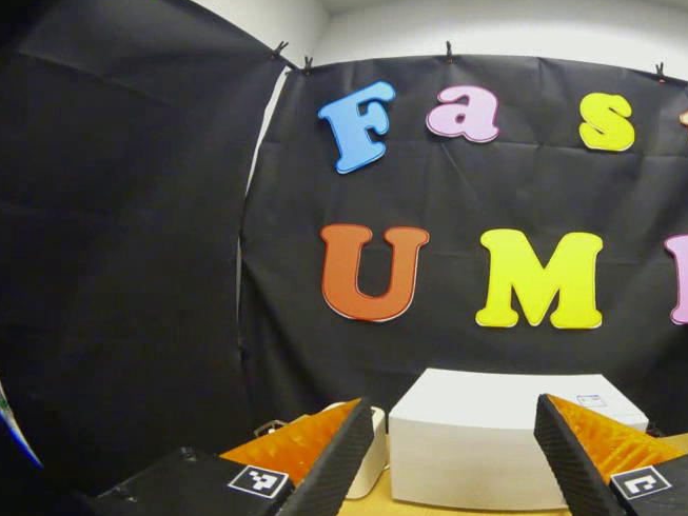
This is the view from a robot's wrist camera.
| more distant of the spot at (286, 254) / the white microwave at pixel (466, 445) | the spot at (286, 254) |
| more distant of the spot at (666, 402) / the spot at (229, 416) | the spot at (229, 416) |
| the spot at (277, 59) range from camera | 100.2 centimetres |
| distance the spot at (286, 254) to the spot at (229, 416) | 60.9 centimetres |
